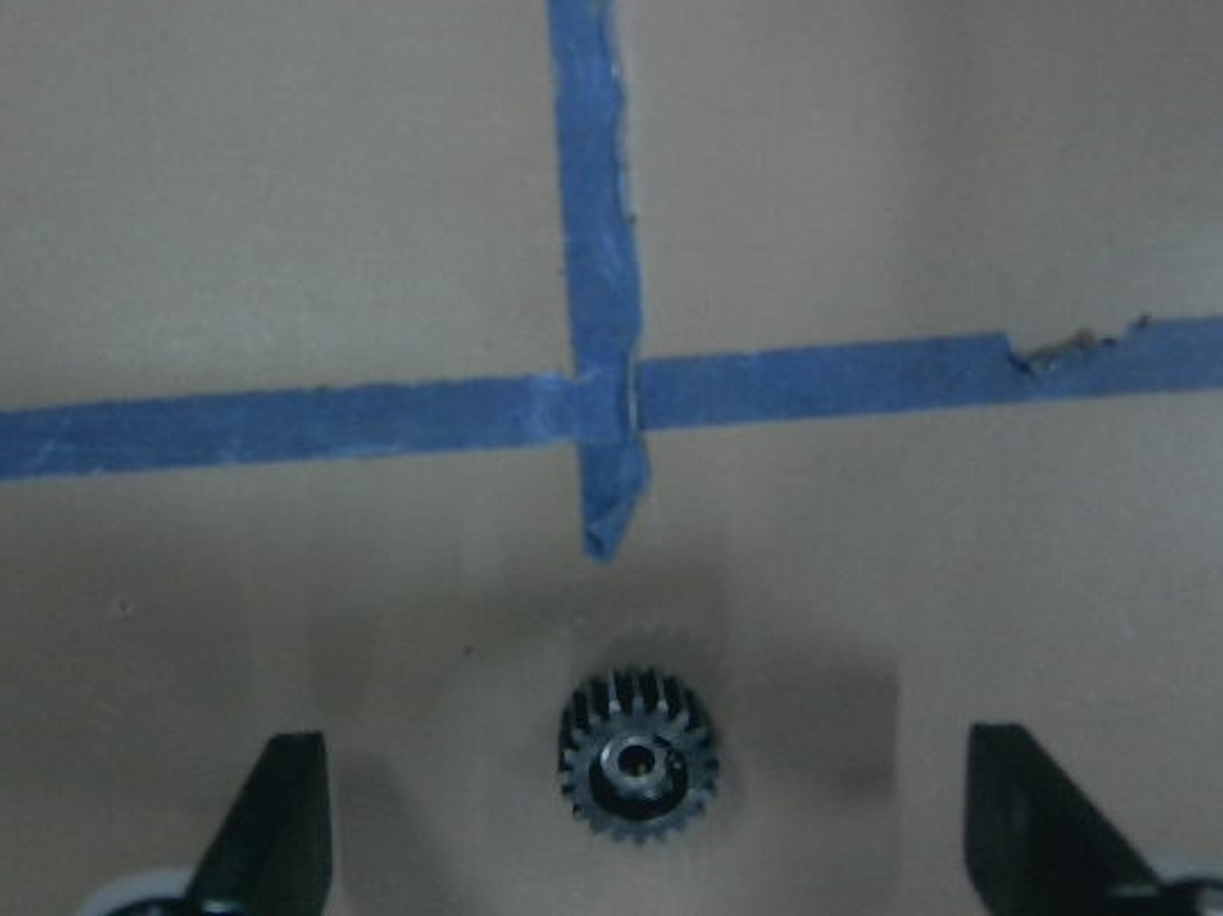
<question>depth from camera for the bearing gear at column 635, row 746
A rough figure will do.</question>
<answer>146mm</answer>
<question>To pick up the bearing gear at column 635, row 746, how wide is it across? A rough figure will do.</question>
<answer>21mm</answer>
